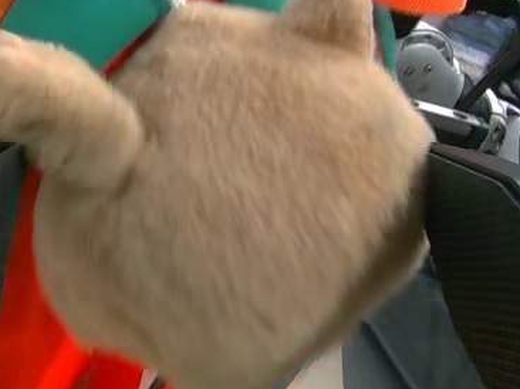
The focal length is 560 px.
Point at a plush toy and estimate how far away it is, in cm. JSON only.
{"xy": [229, 205], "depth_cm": 8.8}
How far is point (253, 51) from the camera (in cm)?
10.4
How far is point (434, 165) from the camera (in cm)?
9.2
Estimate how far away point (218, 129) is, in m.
0.093
